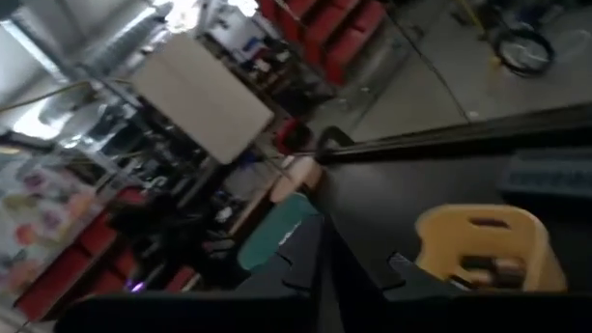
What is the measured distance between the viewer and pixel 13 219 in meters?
2.14

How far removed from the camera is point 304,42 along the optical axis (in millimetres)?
3364

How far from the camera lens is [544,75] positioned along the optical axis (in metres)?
1.65

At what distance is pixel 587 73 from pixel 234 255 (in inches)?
69.60

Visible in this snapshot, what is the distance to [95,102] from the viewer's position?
11.988 feet

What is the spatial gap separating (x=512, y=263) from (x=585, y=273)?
0.04m

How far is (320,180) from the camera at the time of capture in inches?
27.19

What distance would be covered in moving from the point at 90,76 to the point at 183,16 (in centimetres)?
122.6

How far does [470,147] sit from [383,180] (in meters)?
0.14

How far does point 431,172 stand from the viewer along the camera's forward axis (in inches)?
16.59

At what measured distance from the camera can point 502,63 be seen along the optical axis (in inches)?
73.88

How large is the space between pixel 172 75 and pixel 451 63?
101.10 inches

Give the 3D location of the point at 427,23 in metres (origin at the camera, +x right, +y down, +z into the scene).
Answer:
(1.528, -1.662, 3.662)

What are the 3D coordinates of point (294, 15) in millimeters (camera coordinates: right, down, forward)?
(-18, -1474, 3093)

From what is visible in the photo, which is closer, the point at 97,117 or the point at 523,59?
the point at 523,59

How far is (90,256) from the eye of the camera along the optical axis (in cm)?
230.0

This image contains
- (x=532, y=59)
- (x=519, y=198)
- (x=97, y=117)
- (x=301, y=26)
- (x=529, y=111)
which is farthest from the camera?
(x=97, y=117)

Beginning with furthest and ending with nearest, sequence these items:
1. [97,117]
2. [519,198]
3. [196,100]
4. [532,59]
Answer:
[97,117], [532,59], [196,100], [519,198]

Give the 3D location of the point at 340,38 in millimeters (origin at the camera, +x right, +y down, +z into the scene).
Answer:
(479, -1382, 3403)

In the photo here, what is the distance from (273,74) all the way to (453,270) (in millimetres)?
3940

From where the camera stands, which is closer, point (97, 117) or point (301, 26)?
point (301, 26)

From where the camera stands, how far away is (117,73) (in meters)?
3.59

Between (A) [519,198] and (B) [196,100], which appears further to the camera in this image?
(B) [196,100]
